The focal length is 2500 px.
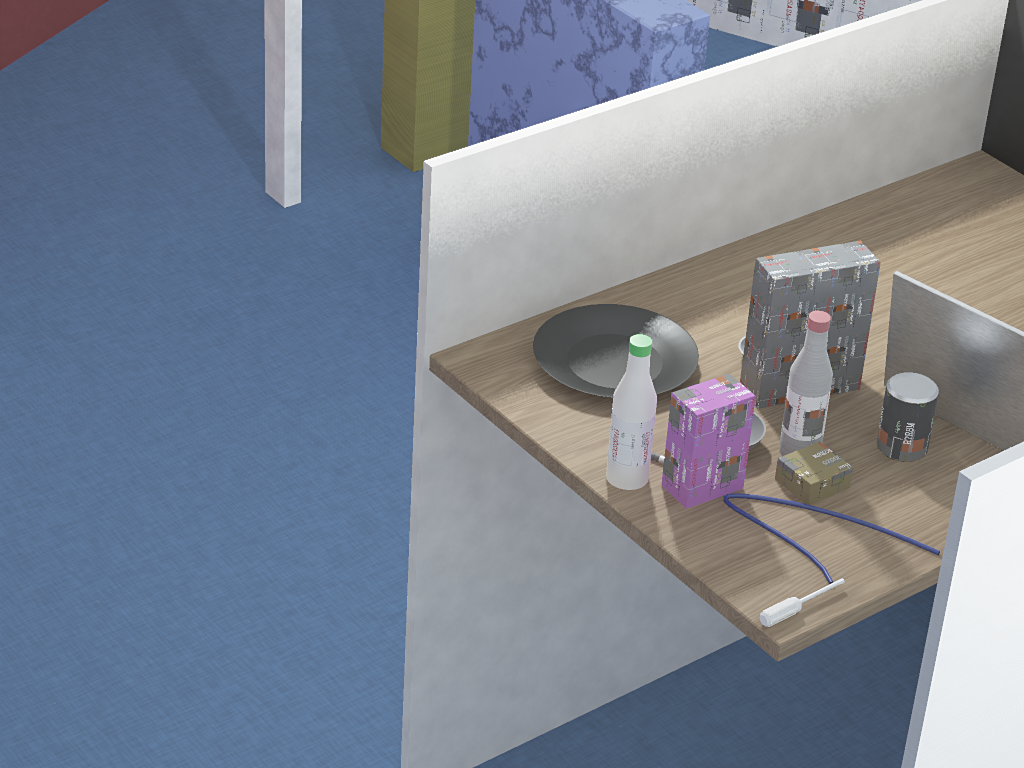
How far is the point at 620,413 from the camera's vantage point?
11.192 feet

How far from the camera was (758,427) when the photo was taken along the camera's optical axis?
3576 mm

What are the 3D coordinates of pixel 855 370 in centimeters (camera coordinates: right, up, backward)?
(50.7, 2.0, -368.2)

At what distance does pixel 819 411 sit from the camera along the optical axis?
11.487ft

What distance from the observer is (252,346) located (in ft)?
17.479

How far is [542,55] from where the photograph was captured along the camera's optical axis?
208.20 inches

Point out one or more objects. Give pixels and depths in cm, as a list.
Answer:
- screwdriver [791,606]: 326.0 cm
- box [789,309]: 356.5 cm

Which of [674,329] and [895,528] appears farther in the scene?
[674,329]

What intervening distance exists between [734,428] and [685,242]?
2.022 feet

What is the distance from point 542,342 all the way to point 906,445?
56.7cm

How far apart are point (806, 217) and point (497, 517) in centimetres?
71.1

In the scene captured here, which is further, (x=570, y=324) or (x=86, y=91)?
(x=86, y=91)

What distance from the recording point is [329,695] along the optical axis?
4445 millimetres

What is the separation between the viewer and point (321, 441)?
5063mm

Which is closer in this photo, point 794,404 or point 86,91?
point 794,404

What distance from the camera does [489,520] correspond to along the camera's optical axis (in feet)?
13.140

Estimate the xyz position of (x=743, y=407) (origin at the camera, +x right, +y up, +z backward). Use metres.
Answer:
(0.315, -0.032, -3.400)

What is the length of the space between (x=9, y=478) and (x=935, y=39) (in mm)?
2016
